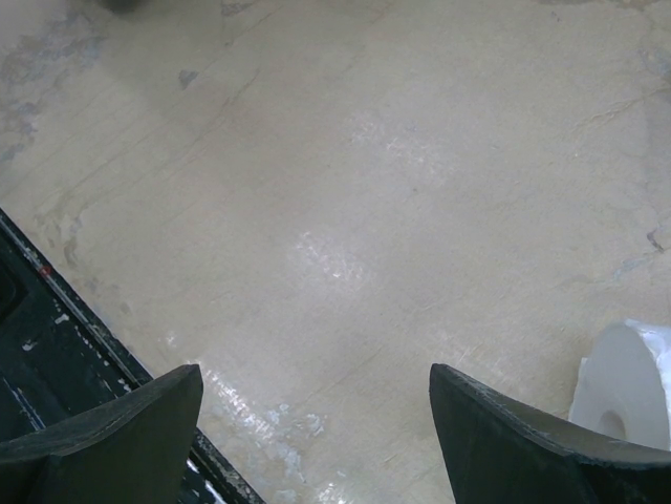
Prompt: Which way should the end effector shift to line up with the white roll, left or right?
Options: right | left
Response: right

